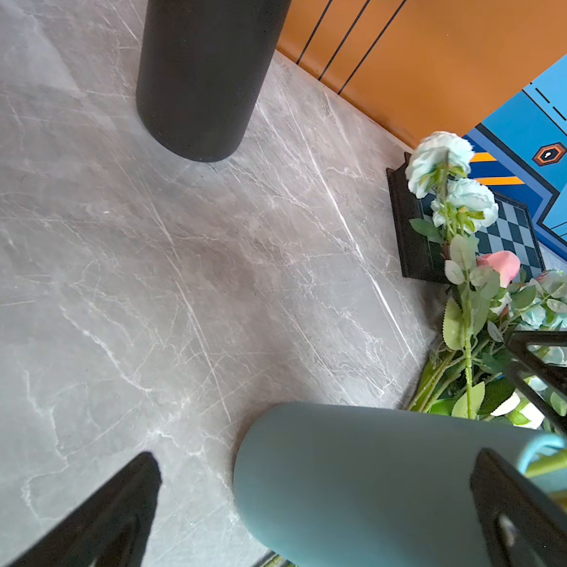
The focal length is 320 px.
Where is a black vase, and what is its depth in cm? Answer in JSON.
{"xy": [208, 41], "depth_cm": 22.0}
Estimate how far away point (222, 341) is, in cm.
28.2
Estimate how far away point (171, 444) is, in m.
0.241
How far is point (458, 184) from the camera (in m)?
0.382
